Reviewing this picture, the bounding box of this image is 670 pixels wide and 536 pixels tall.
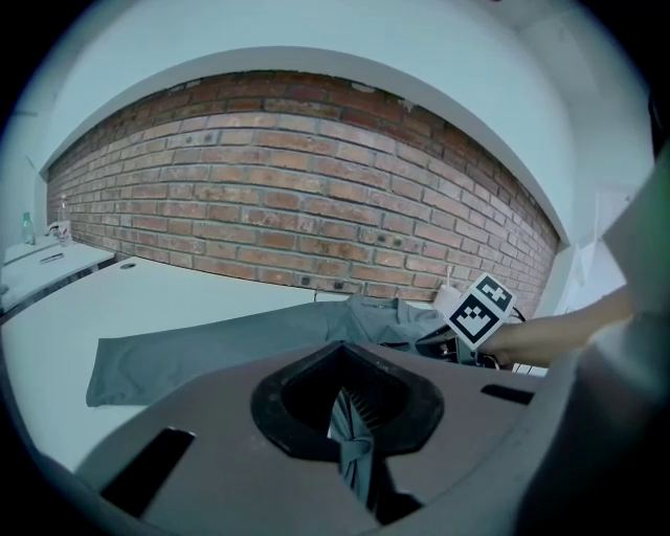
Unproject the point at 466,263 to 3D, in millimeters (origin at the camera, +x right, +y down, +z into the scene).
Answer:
(545, -11, 563)

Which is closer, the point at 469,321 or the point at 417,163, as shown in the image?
the point at 469,321

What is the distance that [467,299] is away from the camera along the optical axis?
0.181 m

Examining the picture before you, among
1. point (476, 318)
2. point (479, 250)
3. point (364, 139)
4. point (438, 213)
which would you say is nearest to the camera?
point (476, 318)

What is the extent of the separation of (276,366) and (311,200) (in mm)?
438

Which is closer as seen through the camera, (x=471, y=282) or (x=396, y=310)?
(x=396, y=310)

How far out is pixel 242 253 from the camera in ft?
1.465

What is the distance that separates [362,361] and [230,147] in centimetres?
58.9

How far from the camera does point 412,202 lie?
0.465 metres

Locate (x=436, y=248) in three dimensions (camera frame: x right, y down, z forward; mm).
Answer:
(358, -64, 523)

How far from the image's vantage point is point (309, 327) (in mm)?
327

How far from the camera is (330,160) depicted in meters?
0.401

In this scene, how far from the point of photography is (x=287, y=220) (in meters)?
0.437

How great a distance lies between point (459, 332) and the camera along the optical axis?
179mm

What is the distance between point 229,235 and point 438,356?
60.3 cm

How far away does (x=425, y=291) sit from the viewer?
572 mm

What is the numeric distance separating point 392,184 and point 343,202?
0.532ft

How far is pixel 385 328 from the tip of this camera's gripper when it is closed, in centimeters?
32.4

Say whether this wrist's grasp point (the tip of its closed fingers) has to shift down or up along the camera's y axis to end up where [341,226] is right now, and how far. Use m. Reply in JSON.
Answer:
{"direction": "up", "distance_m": 0.171}

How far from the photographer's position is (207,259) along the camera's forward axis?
0.433m

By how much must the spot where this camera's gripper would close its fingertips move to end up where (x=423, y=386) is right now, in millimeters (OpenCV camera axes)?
(25, -7, -63)

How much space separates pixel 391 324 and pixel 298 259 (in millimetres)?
331

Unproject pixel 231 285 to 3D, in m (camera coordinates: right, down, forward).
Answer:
(-0.321, 0.059, 0.421)

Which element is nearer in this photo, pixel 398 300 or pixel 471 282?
pixel 398 300

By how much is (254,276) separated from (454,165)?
80.0 centimetres

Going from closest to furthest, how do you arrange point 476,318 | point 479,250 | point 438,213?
1. point 476,318
2. point 438,213
3. point 479,250

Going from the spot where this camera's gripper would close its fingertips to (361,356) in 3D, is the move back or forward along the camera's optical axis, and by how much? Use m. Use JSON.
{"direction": "back", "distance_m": 0.032}
